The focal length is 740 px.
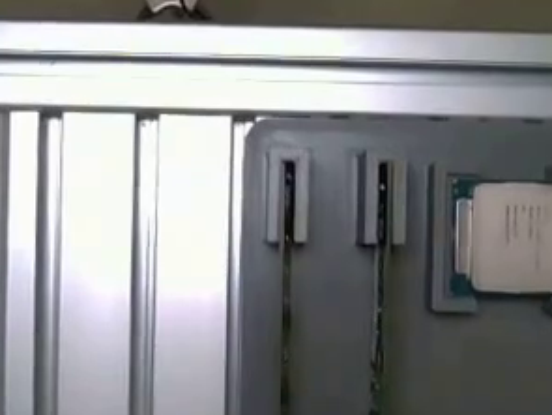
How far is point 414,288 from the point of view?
29.1cm

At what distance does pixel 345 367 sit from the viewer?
28.8cm

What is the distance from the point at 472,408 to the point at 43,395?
0.173 meters

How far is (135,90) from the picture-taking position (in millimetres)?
302

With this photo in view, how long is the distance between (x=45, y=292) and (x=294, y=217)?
109 millimetres

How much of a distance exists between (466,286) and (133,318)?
0.133 m

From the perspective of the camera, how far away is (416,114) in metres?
0.305

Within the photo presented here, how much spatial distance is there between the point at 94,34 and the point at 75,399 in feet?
0.489

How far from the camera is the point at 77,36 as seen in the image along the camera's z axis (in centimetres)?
30.0

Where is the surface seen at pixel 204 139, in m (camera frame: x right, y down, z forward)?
(-0.029, -0.028, 0.303)

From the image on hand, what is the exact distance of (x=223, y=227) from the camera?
0.301 metres

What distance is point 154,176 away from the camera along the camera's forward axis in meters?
0.303

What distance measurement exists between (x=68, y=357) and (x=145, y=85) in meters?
0.116

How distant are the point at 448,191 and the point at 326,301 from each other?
63 millimetres

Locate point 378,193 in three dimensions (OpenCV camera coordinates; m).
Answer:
(0.038, -0.005, 0.275)

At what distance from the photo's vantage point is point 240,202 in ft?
0.997

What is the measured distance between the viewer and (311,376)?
0.287 meters

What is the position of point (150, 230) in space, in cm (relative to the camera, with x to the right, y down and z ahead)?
(-5.2, 1.0, 30.2)
